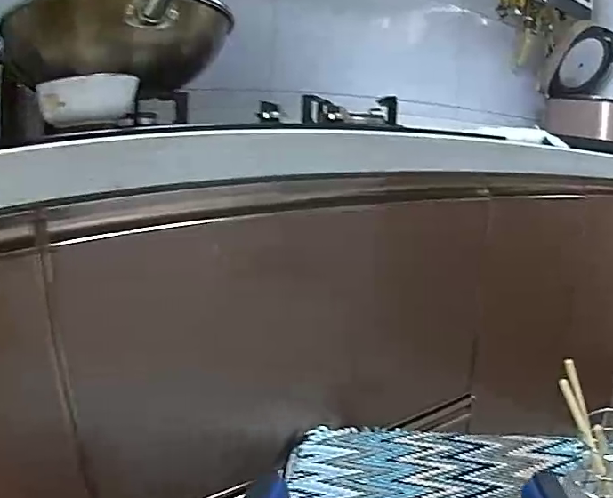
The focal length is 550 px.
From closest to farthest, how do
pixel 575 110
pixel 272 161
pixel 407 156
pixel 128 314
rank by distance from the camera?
pixel 128 314 → pixel 272 161 → pixel 407 156 → pixel 575 110

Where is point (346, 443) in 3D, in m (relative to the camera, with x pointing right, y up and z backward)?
(0.042, -0.218, -0.589)

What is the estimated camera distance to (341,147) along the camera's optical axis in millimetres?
559

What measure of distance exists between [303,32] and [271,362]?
843 mm

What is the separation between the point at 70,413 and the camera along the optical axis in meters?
0.447

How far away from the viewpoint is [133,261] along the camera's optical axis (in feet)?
1.519

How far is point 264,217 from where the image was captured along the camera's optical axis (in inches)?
20.94

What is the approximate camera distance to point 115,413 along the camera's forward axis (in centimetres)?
47.4

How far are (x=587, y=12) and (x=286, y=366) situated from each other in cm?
159.8

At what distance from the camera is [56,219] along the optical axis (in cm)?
41.8

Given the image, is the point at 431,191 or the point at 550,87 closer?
the point at 431,191

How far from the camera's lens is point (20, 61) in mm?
596

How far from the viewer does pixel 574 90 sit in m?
1.581

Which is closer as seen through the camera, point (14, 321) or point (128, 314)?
point (14, 321)

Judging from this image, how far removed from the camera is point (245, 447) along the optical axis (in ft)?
1.860

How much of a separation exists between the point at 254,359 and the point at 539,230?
0.519m

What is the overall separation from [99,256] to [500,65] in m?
1.432

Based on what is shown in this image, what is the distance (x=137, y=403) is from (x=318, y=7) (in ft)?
3.217

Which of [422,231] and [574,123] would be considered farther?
[574,123]

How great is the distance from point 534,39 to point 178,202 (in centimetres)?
149.2

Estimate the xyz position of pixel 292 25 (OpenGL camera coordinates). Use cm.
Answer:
(-4.7, 49.5, -114.0)

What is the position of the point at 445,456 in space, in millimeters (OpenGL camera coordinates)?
(148, -225, -550)

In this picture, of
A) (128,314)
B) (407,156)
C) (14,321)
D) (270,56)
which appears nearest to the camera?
(14,321)
